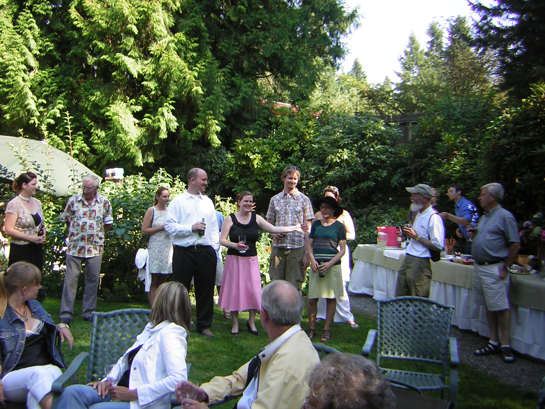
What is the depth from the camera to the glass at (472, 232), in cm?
579.0
